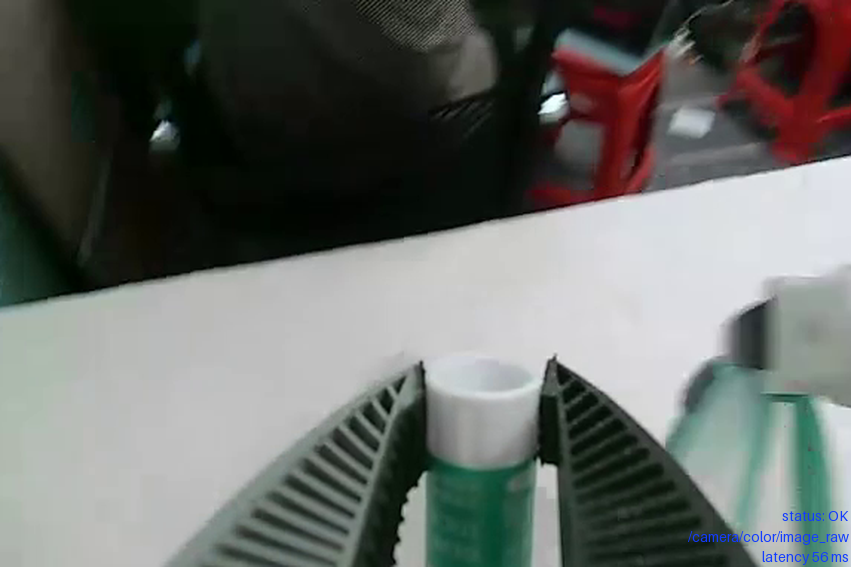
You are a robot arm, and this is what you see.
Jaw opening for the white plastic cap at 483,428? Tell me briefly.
About 20 mm across.
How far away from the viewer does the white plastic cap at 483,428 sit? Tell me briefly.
Its depth is about 117 mm.
